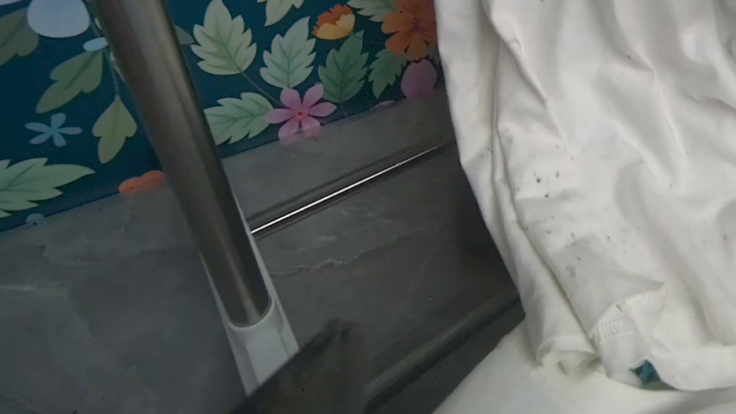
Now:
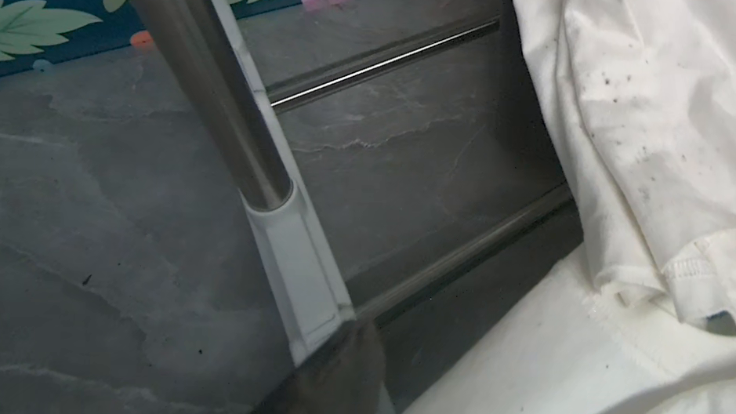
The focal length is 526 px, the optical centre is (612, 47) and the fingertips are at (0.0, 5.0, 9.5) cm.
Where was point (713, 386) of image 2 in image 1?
out of view
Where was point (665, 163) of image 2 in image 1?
[591, 245]
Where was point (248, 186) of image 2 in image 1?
[231, 303]
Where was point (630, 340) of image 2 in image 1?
[567, 400]
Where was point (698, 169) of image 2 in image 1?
[622, 248]
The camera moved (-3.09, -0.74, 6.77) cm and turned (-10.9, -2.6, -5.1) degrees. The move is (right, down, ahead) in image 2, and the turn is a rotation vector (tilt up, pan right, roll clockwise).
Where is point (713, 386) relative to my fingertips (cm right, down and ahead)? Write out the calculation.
Same point in image 1: out of view, so can't triangulate
Estimated depth ≈ 22.0 cm
Right of the camera ≈ 4.3 cm
Down from the camera ≈ 13.3 cm
From the fingertips = (right, down, depth) - fingertips = (4.3, 13.3, 22.0) - (0.0, 5.0, 9.5) = (4.3, 8.3, 12.5) cm
Between the fingers? no
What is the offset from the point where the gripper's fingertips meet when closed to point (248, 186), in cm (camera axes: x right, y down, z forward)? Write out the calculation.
Same point in image 1: (231, 303)
Lens distortion: small, but non-square pixels can throw off triangulation
Estimated depth ≈ 26.3 cm
Right of the camera ≈ -18.2 cm
Down from the camera ≈ 6.5 cm
From the fingertips = (right, down, depth) - fingertips = (-18.2, 6.5, 26.3) - (0.0, 5.0, 9.5) = (-18.2, 1.5, 16.8) cm
Between the fingers? no
